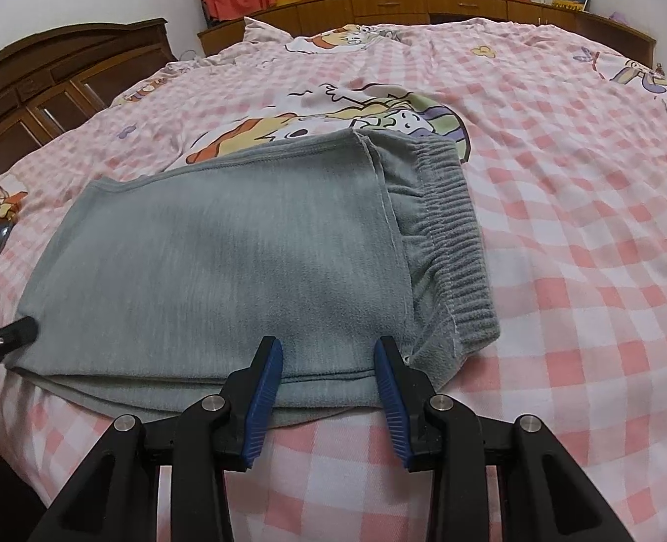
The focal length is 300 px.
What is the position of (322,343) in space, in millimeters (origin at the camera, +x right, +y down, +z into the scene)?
(-4, 27, 111)

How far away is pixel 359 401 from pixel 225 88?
54.6 cm

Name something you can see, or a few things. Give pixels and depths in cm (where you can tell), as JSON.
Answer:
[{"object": "ribbed waistband", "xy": [458, 253], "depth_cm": 11.4}, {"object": "bed cover", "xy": [577, 183], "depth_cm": 15.9}, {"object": "wooden headboard", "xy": [34, 84]}]

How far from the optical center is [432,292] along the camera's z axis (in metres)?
0.112

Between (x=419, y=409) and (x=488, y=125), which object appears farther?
(x=488, y=125)

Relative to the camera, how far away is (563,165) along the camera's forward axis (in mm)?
175

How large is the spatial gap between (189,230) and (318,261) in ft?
0.255

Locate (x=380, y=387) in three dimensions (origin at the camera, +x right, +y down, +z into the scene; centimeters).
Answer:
(1.6, 3.9, 9.6)

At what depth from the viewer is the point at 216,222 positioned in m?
0.150

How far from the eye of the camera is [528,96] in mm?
246

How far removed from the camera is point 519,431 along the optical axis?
0.061 m

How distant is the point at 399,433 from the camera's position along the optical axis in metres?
0.074

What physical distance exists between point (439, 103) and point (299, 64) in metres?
0.306

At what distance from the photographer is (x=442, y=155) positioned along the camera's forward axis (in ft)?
0.478

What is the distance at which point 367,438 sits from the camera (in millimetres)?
92

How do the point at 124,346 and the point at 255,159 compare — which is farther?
the point at 255,159

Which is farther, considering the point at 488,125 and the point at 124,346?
the point at 488,125

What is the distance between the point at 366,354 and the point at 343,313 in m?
0.018
